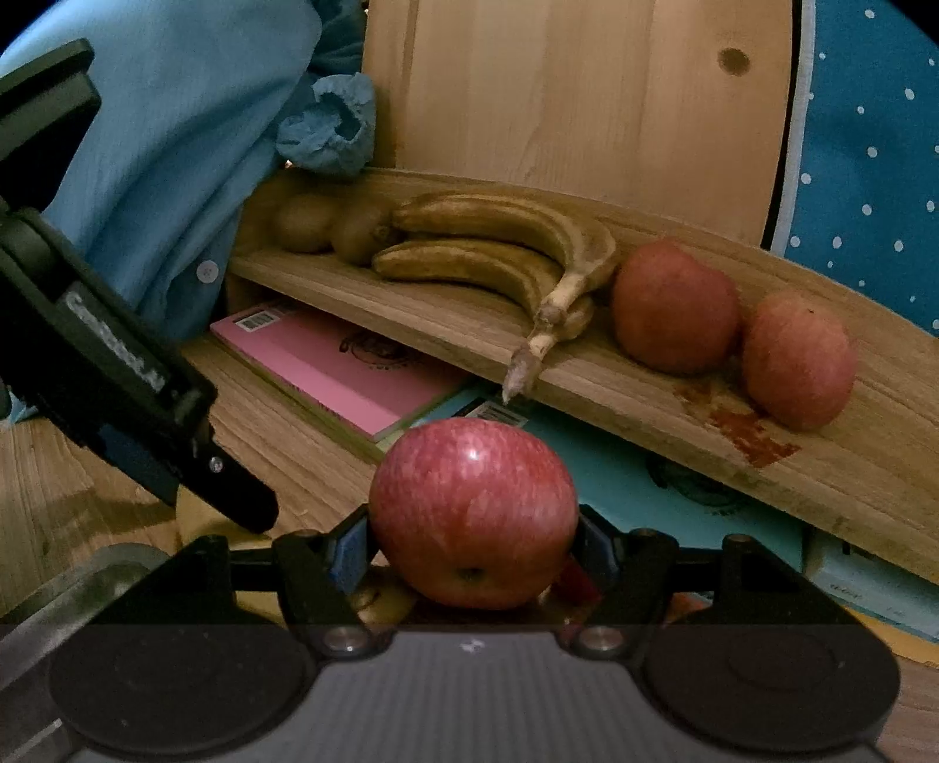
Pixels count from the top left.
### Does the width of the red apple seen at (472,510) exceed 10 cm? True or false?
false

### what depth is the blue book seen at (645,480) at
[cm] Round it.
That's 20 cm.

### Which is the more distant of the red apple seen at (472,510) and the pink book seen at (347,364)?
The pink book is the farther one.

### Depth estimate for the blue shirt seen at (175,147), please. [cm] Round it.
Around 22 cm.

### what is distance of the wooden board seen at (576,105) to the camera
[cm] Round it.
It's roughly 23 cm from the lens.

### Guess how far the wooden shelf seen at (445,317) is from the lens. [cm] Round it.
23 cm or so.

